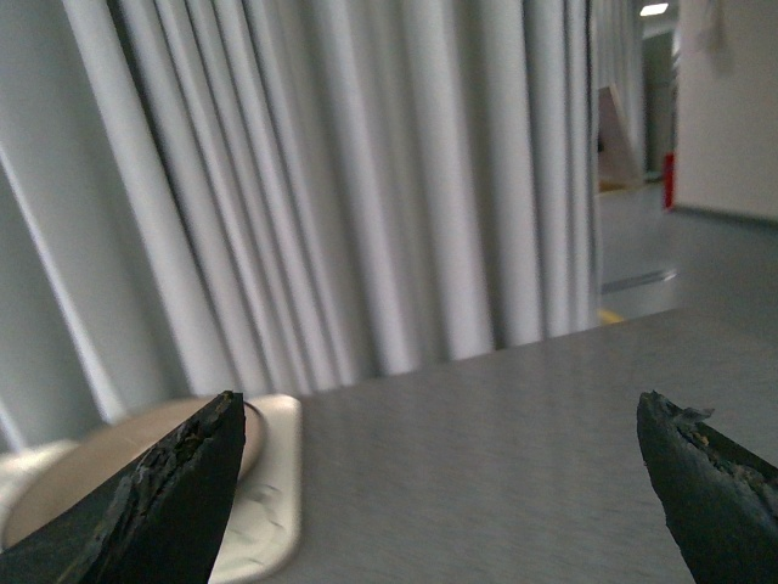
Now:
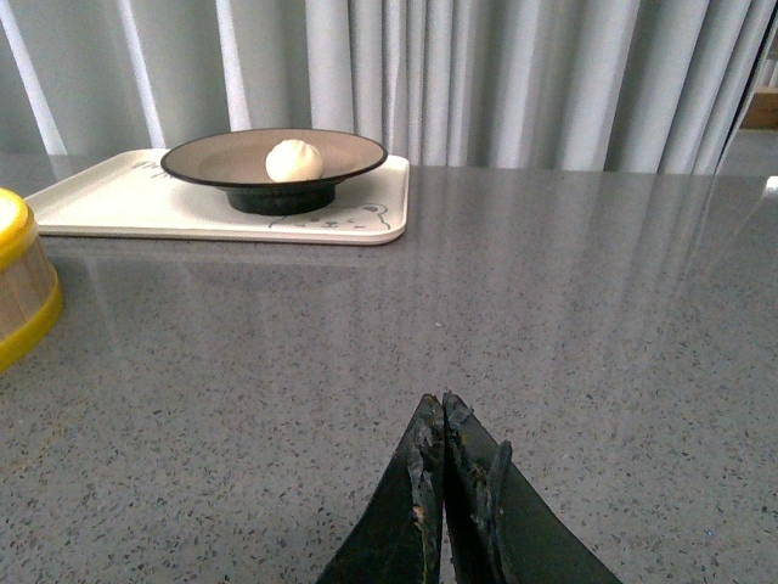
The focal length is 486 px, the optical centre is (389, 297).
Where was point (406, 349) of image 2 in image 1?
out of view
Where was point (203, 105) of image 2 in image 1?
[67, 391]
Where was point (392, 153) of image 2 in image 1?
[281, 391]
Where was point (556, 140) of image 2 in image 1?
[441, 330]
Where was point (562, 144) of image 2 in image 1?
[447, 333]
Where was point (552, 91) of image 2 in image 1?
[422, 291]
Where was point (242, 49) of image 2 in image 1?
[96, 336]
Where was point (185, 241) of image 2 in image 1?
out of view
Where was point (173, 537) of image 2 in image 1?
out of view
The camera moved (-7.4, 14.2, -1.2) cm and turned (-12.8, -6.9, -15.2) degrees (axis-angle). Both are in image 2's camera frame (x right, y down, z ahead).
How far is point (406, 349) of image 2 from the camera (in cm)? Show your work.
Match in image 1: out of view, so can't triangulate
Depth by eye ≈ 29.1 cm
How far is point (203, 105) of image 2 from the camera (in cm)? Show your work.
Match in image 1: (67, 391)
Lens distortion: small
Without the rotation = (67, 391) rotated by (12.8, 6.9, 15.2) degrees = (146, 206)
Disparity in y = 206 − 105 = 101 px
Pixels from centre = 206 − 297 = -91 px
Depth = (focal length × move down − pixels from centre × move ahead) ÷ disparity = (486 × 14.2 − (-91) × (-1.2)) ÷ 101 = (6901.2 − 109.2) ÷ 101 = 6792 ÷ 101 = 67.2 cm
